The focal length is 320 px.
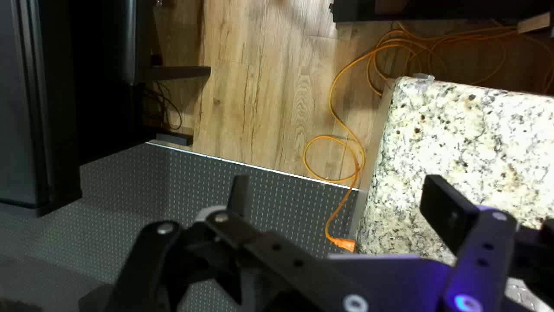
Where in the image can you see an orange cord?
[330, 98]

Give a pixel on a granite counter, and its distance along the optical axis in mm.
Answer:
(467, 143), 382 mm

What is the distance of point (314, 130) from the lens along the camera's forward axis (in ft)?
4.37

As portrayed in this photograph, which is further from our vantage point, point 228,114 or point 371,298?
point 228,114

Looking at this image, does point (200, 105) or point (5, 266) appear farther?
point (5, 266)

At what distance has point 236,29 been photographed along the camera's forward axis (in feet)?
4.25

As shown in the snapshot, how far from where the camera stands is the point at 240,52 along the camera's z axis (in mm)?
1316

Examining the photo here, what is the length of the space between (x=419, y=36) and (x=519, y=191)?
3.076 ft

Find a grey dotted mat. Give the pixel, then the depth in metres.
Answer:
(286, 199), 1.437 metres

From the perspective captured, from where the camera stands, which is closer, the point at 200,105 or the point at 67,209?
the point at 200,105

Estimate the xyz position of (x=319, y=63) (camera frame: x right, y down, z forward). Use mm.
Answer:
(159, -372, 1258)

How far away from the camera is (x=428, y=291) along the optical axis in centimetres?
8.3

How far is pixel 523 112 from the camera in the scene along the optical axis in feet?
1.18

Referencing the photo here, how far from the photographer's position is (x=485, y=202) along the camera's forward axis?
1.295 feet

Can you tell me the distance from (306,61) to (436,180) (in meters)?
1.18

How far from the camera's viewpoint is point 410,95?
1.262 ft

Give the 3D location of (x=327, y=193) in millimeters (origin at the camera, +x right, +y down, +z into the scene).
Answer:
(210, 159, 1381)

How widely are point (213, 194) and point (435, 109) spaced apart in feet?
4.17

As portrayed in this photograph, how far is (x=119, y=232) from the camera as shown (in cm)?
175.1

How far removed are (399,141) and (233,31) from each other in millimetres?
1079
